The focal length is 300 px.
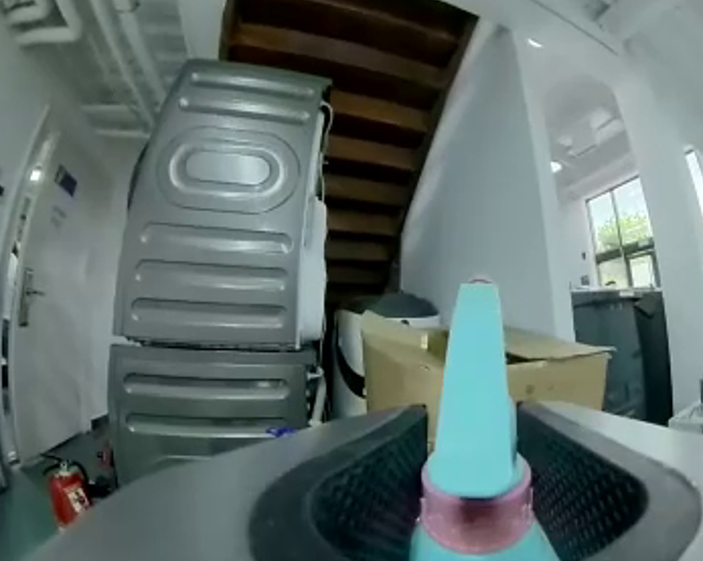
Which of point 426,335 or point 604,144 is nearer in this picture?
point 426,335

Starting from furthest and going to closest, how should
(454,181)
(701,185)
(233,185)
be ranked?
(701,185) → (454,181) → (233,185)

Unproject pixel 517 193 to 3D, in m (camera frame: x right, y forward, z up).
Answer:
(0.683, 1.123, 0.376)

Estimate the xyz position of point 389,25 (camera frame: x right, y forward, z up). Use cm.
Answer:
(10.3, 132.4, 133.2)

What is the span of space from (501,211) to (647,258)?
3102 mm

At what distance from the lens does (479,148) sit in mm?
1463

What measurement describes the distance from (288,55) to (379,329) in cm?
146.0

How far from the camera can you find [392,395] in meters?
0.717

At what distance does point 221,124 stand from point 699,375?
223.0 cm

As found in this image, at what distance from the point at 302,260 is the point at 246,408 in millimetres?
404

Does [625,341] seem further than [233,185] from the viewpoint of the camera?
Yes

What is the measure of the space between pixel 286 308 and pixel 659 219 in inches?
72.36

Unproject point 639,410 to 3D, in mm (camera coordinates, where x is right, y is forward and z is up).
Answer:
(1345, 1002, -701)

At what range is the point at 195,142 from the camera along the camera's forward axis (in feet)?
2.786

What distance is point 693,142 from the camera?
1.470 metres

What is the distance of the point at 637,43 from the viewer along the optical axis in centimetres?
105.0

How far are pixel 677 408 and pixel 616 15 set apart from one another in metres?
2.320

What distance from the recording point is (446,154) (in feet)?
6.272

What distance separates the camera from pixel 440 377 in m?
0.573

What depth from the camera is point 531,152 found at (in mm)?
1023

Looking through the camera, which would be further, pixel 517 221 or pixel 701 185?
pixel 701 185

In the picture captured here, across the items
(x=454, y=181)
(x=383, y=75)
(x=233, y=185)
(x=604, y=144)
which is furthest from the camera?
(x=604, y=144)

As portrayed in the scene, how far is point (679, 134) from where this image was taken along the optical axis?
0.994m
